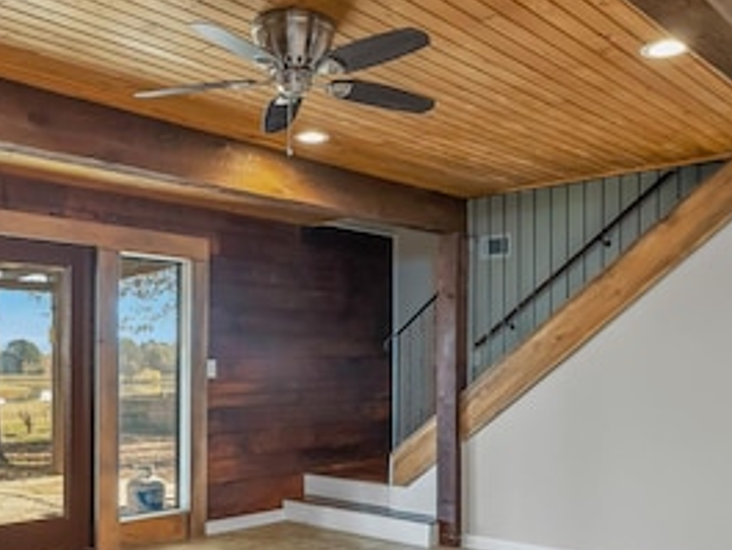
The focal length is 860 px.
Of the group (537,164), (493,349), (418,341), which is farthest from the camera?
(418,341)

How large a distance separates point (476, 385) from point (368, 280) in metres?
2.28

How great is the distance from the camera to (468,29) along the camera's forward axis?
133 inches

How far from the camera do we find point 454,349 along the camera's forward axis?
6477 mm

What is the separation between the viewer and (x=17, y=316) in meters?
5.61

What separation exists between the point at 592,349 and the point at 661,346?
445 mm

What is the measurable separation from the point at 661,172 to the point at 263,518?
4.03m

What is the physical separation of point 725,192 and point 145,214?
12.7 feet

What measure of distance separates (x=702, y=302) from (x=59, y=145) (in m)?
3.87

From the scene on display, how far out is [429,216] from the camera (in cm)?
637

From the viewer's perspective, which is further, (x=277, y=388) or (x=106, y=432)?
(x=277, y=388)

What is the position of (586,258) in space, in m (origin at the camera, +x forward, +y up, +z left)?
(6.41, 0.09, -1.57)

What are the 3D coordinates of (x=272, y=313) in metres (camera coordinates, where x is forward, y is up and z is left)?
(7.29, -0.35, 0.82)

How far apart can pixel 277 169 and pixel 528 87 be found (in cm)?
161

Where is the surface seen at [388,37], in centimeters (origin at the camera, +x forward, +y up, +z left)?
(285, 74, -6)

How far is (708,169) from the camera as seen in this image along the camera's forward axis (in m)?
5.76

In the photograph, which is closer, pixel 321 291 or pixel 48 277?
pixel 48 277

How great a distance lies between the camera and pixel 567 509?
230 inches

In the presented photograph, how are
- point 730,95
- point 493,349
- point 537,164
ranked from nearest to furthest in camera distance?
point 730,95
point 537,164
point 493,349

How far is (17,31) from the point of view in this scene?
331 cm

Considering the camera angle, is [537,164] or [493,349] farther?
[493,349]

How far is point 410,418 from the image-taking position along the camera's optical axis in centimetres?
807

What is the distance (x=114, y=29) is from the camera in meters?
3.29
